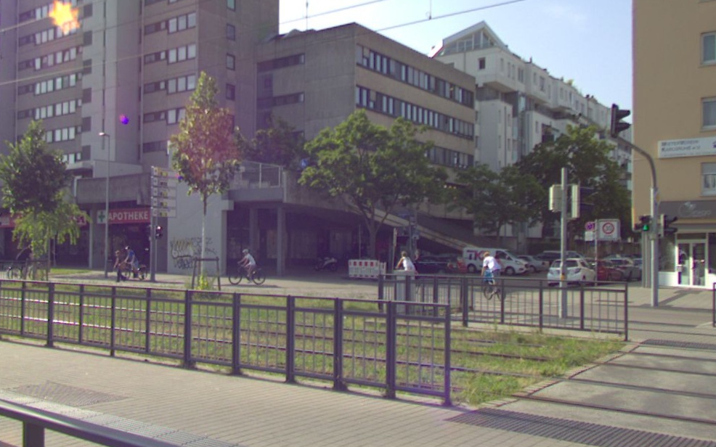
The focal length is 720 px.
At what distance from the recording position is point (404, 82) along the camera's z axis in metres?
72.4

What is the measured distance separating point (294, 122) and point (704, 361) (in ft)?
189

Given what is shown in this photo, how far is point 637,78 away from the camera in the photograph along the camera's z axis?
1405 inches

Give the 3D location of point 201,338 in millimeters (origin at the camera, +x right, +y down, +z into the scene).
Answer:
(-2796, 1992, 12624)

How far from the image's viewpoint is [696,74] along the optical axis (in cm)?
3451

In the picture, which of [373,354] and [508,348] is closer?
[373,354]

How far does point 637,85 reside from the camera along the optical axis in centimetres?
3565

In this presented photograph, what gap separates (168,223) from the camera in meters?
49.9

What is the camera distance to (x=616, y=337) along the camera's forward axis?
13821 mm

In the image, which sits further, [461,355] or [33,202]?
[33,202]

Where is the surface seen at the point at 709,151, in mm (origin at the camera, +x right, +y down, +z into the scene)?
(14674, -2979, 34020)

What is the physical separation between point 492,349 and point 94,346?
20.9 ft

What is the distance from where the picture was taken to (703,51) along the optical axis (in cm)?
3456

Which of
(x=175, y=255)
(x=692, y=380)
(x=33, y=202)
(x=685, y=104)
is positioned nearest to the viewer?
(x=692, y=380)

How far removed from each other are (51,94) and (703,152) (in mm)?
63434

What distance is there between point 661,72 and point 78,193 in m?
37.8

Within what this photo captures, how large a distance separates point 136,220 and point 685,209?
3371 cm

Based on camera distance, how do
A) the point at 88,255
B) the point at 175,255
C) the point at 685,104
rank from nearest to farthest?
the point at 685,104, the point at 175,255, the point at 88,255

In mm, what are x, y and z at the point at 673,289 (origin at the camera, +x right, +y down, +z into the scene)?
(13755, 2850, 35283)

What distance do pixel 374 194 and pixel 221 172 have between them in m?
27.4

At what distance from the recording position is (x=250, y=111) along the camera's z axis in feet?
228

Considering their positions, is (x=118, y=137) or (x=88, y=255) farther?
(x=118, y=137)

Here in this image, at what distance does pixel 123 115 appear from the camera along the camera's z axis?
6605 centimetres
